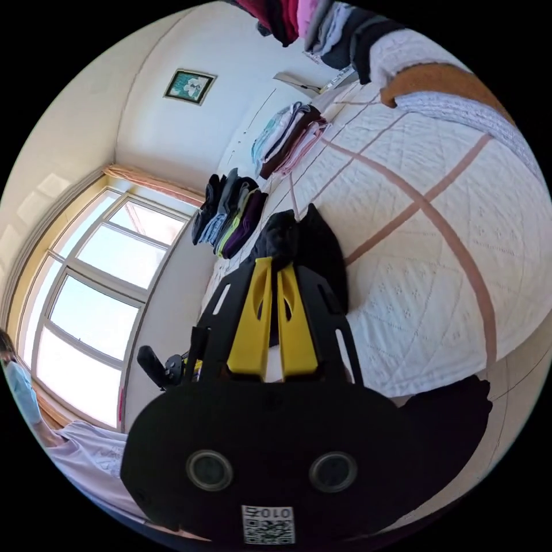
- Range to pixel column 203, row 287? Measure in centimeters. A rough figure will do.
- 141 cm
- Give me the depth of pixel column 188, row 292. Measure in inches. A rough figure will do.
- 53 in
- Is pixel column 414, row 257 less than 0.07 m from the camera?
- no
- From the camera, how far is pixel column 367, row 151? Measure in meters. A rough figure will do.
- 0.19 m
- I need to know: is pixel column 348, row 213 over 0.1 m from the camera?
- yes
